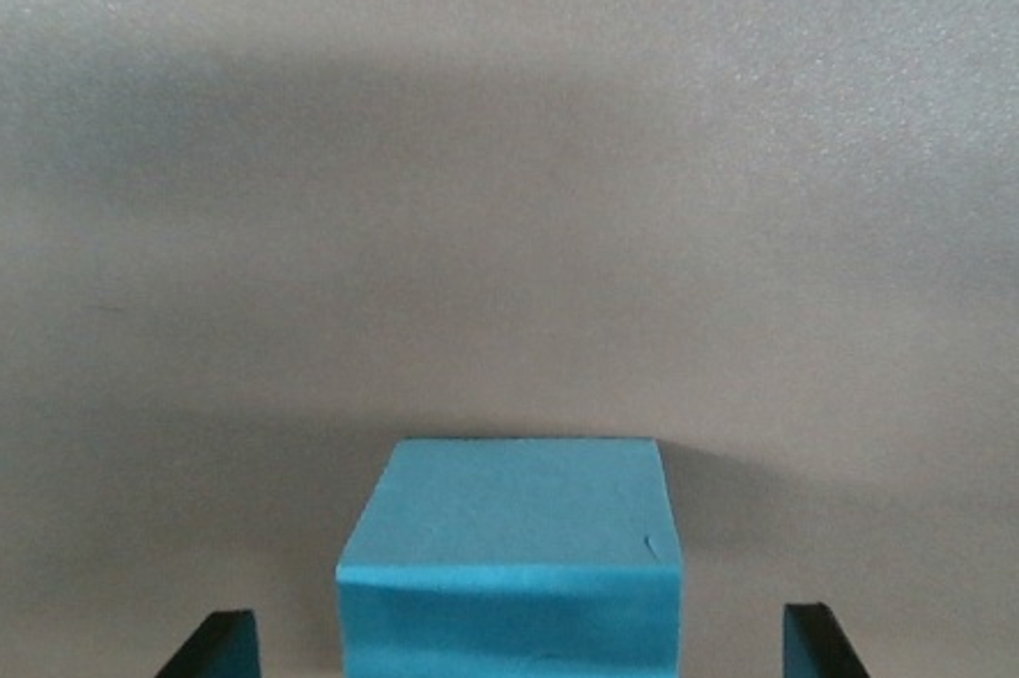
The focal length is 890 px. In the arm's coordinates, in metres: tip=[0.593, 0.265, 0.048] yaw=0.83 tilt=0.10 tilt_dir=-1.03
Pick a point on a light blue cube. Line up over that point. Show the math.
Light blue cube: at (509, 571)
Going straight down, the gripper lands at: (524, 617)
Offset right in the image ≈ -0.002 m
Offset up in the image ≈ 0.012 m
Image right, in the arm's axes = (cos(yaw), sin(yaw)) = (cos(0.83), sin(0.83)) = (0.675, 0.738)
Image up, in the arm's axes = (-sin(yaw), cos(yaw)) = (-0.738, 0.675)
Move = offset right × image right + offset up × image up = -0.002 × (0.675, 0.738) + 0.012 × (-0.738, 0.675) = (-0.010, 0.007) m
Target = tip + move = (0.593, 0.265) + (-0.010, 0.007) = (0.583, 0.272) m
Distance to move = √((-0.010)² + 0.007²) = 0.012 m
Lined up to begin with (within 0.02 m)? 0.012 < 0.02, so yes
